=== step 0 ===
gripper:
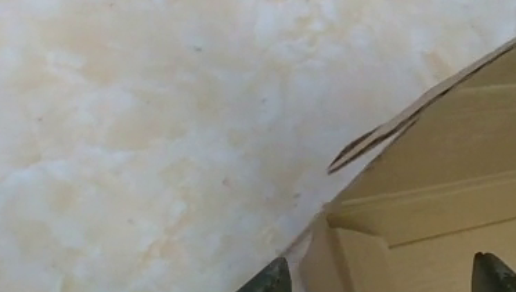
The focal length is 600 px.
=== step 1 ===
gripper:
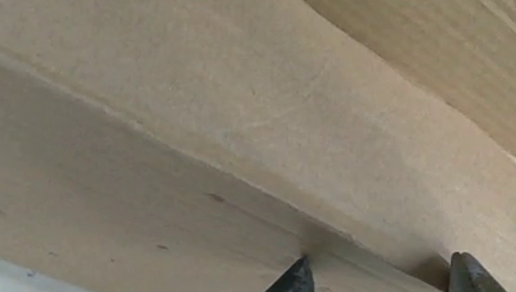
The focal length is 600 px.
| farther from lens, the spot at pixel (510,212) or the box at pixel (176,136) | spot at pixel (510,212) |
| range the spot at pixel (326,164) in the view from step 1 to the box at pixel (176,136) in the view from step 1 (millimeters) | 33 |
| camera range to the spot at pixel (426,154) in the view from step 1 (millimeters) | 142 |
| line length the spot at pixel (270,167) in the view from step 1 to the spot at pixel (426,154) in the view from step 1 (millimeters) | 44 |
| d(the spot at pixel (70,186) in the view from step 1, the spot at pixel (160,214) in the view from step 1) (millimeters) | 19 |
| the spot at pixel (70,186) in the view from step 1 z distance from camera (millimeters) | 134 |
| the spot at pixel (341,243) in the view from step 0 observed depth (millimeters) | 209 |
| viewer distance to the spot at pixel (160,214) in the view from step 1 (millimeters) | 136 |
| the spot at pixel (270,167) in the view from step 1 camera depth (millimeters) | 120 |
